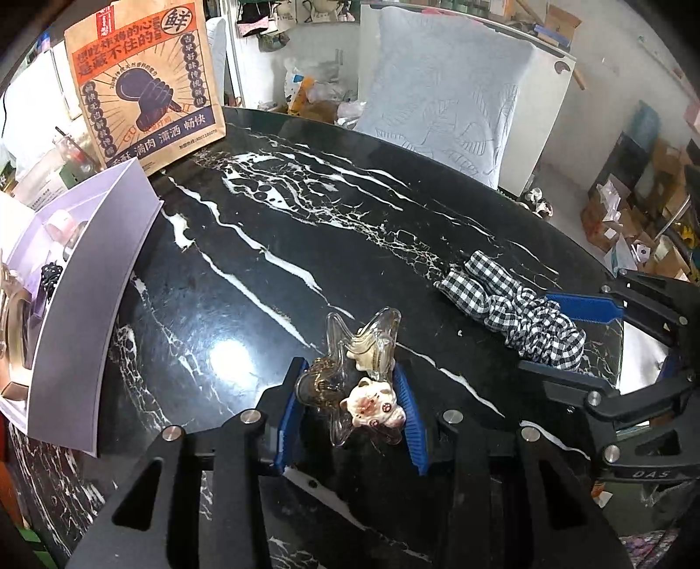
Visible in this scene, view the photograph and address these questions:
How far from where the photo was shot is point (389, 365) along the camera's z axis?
10.3 centimetres

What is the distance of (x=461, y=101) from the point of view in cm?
51.3

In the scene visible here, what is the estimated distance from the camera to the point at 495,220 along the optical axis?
187 millimetres

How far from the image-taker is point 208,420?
0.367ft

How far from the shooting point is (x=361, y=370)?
0.101 m

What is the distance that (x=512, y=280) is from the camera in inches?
5.27

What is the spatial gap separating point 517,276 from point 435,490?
5.65 inches

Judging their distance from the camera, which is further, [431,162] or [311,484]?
[431,162]

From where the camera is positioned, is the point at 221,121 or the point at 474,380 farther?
the point at 221,121

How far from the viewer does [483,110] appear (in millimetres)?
503

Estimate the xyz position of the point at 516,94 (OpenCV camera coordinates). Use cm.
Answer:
(42.9, -51.5, 43.5)

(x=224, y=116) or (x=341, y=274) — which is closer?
(x=341, y=274)

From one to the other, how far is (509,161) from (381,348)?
5.104 ft

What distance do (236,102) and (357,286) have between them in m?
2.045

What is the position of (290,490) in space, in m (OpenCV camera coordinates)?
(-0.026, 0.088, 0.097)

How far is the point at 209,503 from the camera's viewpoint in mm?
88

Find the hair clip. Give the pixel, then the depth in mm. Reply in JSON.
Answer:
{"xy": [350, 372], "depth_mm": 101}

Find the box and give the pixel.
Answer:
(87, 280)

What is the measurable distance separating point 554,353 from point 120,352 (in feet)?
0.838

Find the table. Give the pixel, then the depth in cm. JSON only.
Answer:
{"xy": [350, 245], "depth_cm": 16.9}
